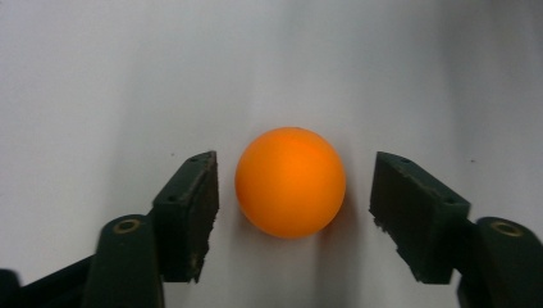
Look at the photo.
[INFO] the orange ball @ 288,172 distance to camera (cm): 8.9
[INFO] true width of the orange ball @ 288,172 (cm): 3.8
